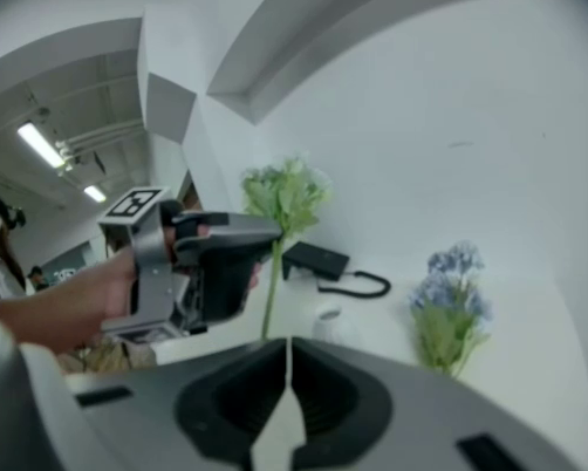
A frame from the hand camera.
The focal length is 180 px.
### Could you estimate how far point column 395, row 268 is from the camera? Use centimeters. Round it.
Looks like 44 cm.

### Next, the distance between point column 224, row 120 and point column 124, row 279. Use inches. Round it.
Approximately 25 in.

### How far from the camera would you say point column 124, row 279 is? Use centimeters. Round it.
Around 11 cm.

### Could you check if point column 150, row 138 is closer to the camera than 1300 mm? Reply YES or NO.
NO.

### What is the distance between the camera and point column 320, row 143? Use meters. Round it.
0.48 m.

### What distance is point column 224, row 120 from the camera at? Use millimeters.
That's 555 mm.

